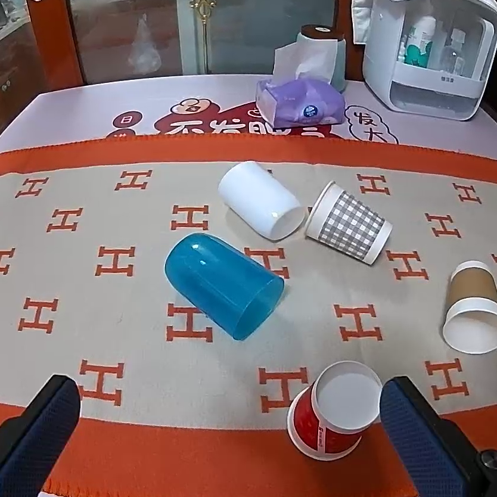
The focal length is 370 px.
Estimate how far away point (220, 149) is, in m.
0.533
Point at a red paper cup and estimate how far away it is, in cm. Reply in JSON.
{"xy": [328, 418], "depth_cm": 22.8}
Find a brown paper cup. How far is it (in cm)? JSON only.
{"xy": [477, 326], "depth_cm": 31.0}
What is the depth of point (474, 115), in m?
0.659
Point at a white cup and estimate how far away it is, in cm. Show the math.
Location: (268, 207)
Edges: (228, 171), (294, 230)
Apparent size = √((294 − 228)² + (230 − 171)²) = 89 px
Actual size ≈ 10.2 cm
Distance = focal length × actual size ÷ apparent size = 370 × 10.2 ÷ 89 = 42.4 cm
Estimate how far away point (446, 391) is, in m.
0.301
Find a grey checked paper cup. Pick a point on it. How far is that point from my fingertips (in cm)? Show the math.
Where the fingertips would meet: at (224, 373), depth ≈ 13.1 cm
Grey checked paper cup: at (341, 221), depth ≈ 36.5 cm
Forward = object depth − fingertip depth = 36.5 − 13.1 = 23.4 cm
Right of the fingertips ≈ 12.0 cm
Down from the fingertips ≈ -9.3 cm
Distance = √(forward² + right² + down²) = √(23.4² + 12.0² + (-9.3)²) = 27.9 cm
